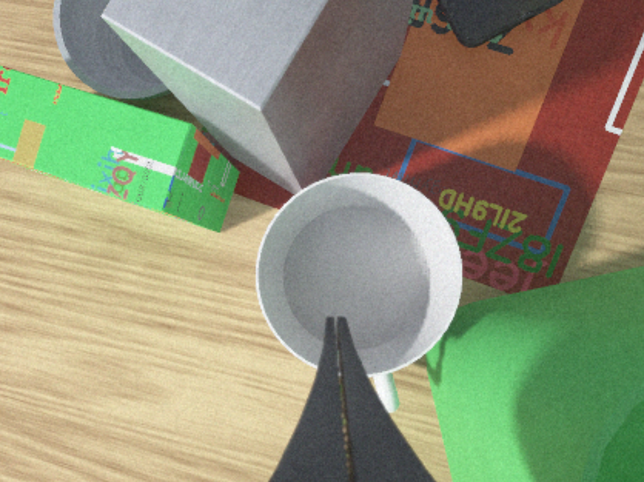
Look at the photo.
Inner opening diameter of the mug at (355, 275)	0.096m
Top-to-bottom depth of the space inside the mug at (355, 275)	0.081m
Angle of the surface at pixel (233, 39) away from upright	90 deg
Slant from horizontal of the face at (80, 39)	63 deg
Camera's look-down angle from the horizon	84 deg
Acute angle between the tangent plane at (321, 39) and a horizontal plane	90 deg
